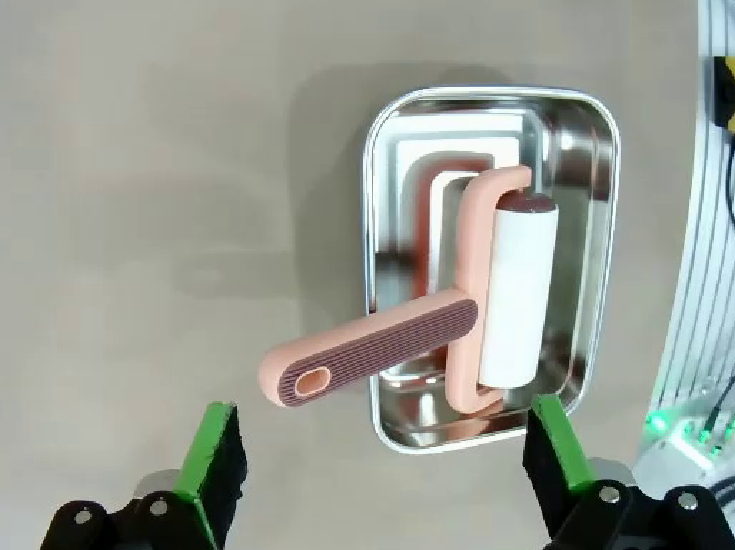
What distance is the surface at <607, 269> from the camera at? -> 24.6 cm
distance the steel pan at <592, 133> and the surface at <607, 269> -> 6.9 cm
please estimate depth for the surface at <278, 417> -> 30.4 cm
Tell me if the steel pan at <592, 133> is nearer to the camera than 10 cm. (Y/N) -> N
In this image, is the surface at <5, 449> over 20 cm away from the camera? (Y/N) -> Y
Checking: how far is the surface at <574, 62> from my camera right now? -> 26.2 cm
